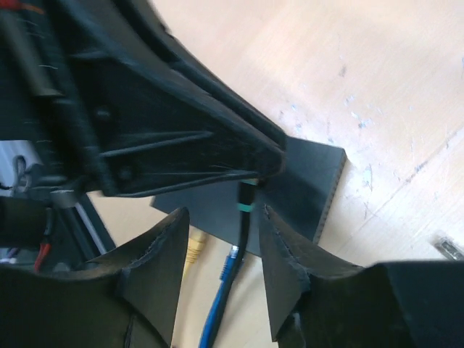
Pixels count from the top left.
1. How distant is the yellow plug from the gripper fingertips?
I'd put it at 13.2 cm.
